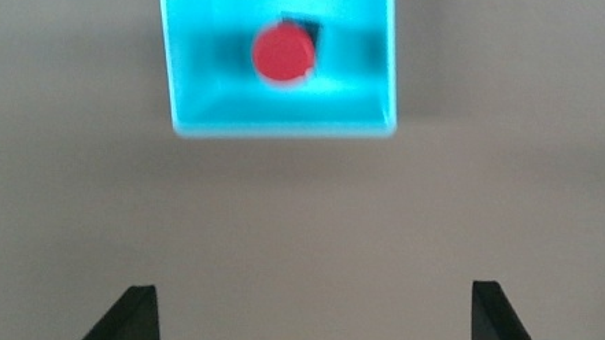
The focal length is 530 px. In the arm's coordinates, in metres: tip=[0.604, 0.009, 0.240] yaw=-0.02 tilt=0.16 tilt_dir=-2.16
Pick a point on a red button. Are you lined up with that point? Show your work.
Red button: pixel (281, 51)
Going straight down, the gripper lands at: (359, 128)
Gap right in the image ≈ -0.046 m
Gap up in the image ≈ 0.053 m
Image right, in the arm's axes = (cos(yaw), sin(yaw)) = (cos(-0.02), sin(-0.02)) = (1.000, -0.020)
Image up, in the arm's axes = (-sin(yaw), cos(yaw)) = (0.020, 1.000)
Move = gap right × image right + gap up × image up = -0.046 × (1.000, -0.020) + 0.053 × (0.020, 1.000) = (-0.045, 0.054) m
Goal = tip + move = (0.604, 0.009) + (-0.045, 0.054) = (0.559, 0.063) m
Distance to move = √((-0.045)² + 0.054²) = 0.070 m
Lined up (within 0.02 m)? 0.070 ≥ 0.02, so no
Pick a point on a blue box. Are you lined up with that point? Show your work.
Blue box: pixel (361, 41)
Going straight down, the gripper lands at: (359, 128)
Gap right in the image ≈ -0.003 m
Gap up in the image ≈ 0.049 m
Image right, in the arm's axes = (cos(yaw), sin(yaw)) = (cos(-0.02), sin(-0.02)) = (1.000, -0.020)
Image up, in the arm's axes = (-sin(yaw), cos(yaw)) = (0.020, 1.000)
Move = gap right × image right + gap up × image up = -0.003 × (1.000, -0.020) + 0.049 × (0.020, 1.000) = (-0.002, 0.049) m
Goal = tip + move = (0.604, 0.009) + (-0.002, 0.049) = (0.602, 0.058) m
Distance to move = √((-0.002)² + 0.049²) = 0.049 m
Lined up (within 0.02 m)? 0.049 ≥ 0.02, so no
